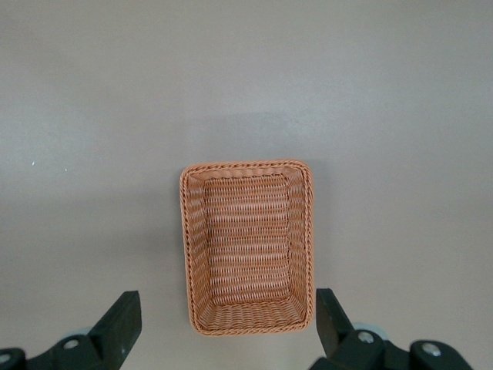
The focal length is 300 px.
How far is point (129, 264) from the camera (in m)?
0.626
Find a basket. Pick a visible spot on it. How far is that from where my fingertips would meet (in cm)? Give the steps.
Where the fingertips would meet: pixel (228, 294), depth ≈ 16.4 cm
Basket: pixel (247, 211), depth ≈ 61.1 cm
Ahead = object depth - fingertip depth = 61.1 - 16.4 = 44.7 cm
Right of the fingertips ≈ 0.9 cm
Down from the fingertips ≈ -0.8 cm
Distance = sqrt(ahead^2 + right^2 + down^2) = sqrt(44.7^2 + 0.9^2 + (-0.8)^2) = 44.7 cm
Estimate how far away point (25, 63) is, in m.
0.573
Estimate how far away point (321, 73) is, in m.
0.582
